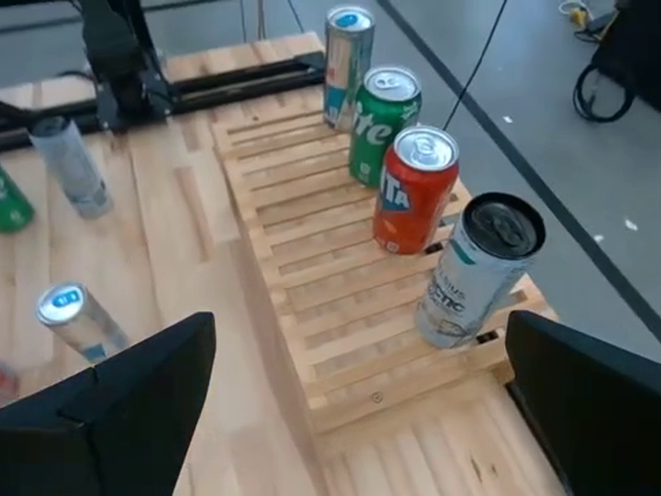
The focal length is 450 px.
Question: What's the forward offset of the silver can at x=72, y=314 from the fingertips along the tool axis?
Answer: 0.31 metres

Question: Which way should I jog the tool to line it up with the orange can at x=420, y=160, left or right?
Answer: right

Question: Tell me whether the silver can at x=72, y=314 sits left of the fingers.
Answer: yep

Question: How far forward must the end effector still travel before its fingertips come level with the orange can at x=420, y=160?
Answer: 0.28 metres

